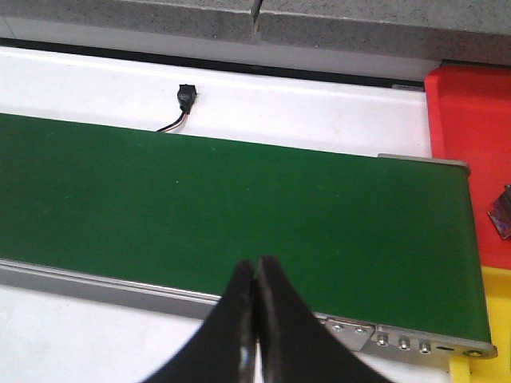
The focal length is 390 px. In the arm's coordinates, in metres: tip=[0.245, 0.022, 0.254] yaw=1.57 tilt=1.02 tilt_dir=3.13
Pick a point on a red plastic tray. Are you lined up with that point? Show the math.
Red plastic tray: at (472, 120)
Where the gripper would land if lowered vertically: below the image
Offset right in the image: about 0.253 m
Offset up in the image: about 0.293 m
Image right, in the arm's axes = (cos(yaw), sin(yaw)) = (cos(1.57), sin(1.57)) = (0.001, 1.000)
Image up, in the arm's axes = (-sin(yaw), cos(yaw)) = (-1.000, 0.001)
Move = offset right * image right + offset up * image up = 0.253 * (0.001, 1.000) + 0.293 * (-1.000, 0.001) = (-0.293, 0.253) m
Goal = tip + move = (0.245, 0.022) + (-0.293, 0.253) = (-0.048, 0.275) m
Length of the move = sqrt((-0.293)^2 + 0.253^2) = 0.387 m
Lined up (within 0.02 m)? 0.387 >= 0.02, so no
